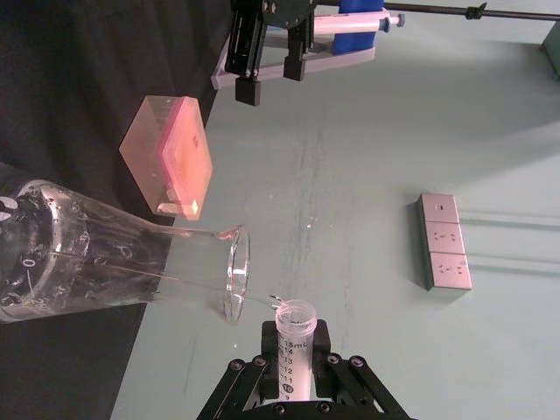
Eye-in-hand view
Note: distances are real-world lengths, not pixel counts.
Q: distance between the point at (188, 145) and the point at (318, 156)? 68.2 cm
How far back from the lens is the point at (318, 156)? 99.5 cm
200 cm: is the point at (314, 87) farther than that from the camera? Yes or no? no
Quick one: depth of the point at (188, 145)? 35.2 cm
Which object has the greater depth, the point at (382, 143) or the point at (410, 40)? the point at (410, 40)
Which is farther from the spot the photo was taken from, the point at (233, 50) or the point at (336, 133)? the point at (336, 133)
